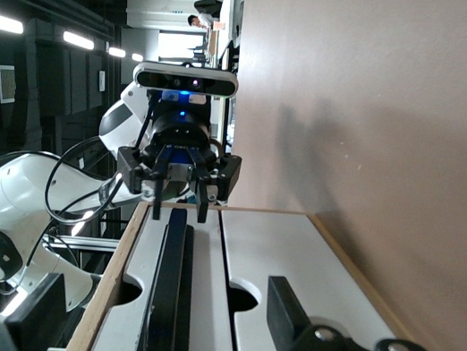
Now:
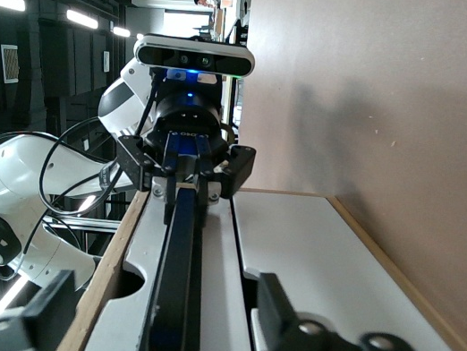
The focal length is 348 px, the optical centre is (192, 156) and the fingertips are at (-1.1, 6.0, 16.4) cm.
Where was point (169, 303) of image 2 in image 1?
[163, 305]
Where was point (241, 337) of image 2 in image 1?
[225, 337]
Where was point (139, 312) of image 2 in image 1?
[137, 316]
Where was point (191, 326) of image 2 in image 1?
[180, 326]
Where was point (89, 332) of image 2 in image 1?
[96, 332]
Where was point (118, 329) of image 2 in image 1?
[120, 329]
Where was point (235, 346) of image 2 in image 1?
[219, 344]
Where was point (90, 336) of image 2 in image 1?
[97, 335]
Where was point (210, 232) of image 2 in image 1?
[200, 247]
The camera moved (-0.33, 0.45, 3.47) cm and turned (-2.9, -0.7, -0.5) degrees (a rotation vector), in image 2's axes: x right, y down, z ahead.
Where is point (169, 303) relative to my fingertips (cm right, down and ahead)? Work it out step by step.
Same point in image 1: (163, 305)
Lens distortion: small
Corrected for the turn = (163, 305) rotated by (2.9, 0.7, 0.5) degrees = (167, 284)
Shift in y = 284 - 303 = -19 px
Pixels from centre = 284 - 156 = 128 px
Depth = (focal length × move down - pixels from centre × move ahead) / shift = (348 × 0.45 - 128 × 3.47) / (-19) = (156.6 - 444.16) / (-19) = -287.56 / (-19) = 15.1 cm
Right of the camera = (x - centre x) × depth / focal length = (169 - 192) × 15.1 / 348 = -1.0 cm
Down from the camera = (y - centre y) × depth / focal length = (303 - 156) × 15.1 / 348 = 6.4 cm
From the fingertips = (right, down, depth) - fingertips = (-1.0, 6.4, 15.1) - (-1.1, 6.0, 16.4) = (0.1, 0.4, -1.3) cm
Between the fingers? yes
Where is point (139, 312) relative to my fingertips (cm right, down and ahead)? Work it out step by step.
Same point in image 1: (137, 316)
Lens distortion: small
Corrected for the turn = (137, 316) rotated by (2.9, 0.7, 0.5) degrees = (141, 294)
Shift in y = 294 - 312 = -18 px
Pixels from centre = 294 - 156 = 138 px
Depth = (focal length × move down - pixels from centre × move ahead) / shift = (348 × 0.45 - 138 × 3.47) / (-18) = (156.6 - 478.86) / (-18) = -322.26 / (-18) = 17.9 cm
Right of the camera = (x - centre x) × depth / focal length = (139 - 192) × 17.9 / 348 = -2.7 cm
Down from the camera = (y - centre y) × depth / focal length = (312 - 156) × 17.9 / 348 = 8.0 cm
From the fingertips = (right, down, depth) - fingertips = (-2.7, 8.0, 17.9) - (-1.1, 6.0, 16.4) = (-1.6, 2.0, 1.5) cm
Between the fingers? no
